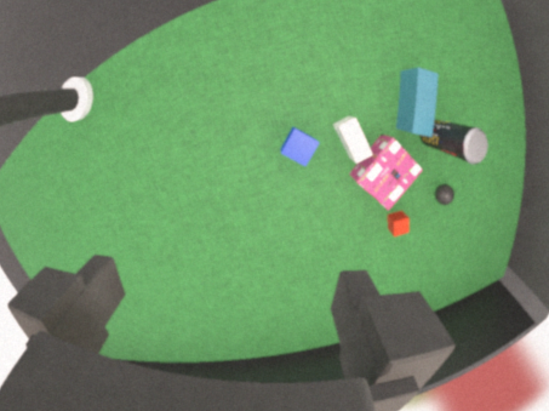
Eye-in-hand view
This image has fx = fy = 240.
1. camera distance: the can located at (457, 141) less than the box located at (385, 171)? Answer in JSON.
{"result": true}
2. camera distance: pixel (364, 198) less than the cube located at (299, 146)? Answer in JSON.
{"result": false}
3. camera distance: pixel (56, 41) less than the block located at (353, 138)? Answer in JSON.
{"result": false}
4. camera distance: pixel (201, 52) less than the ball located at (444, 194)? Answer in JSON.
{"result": true}
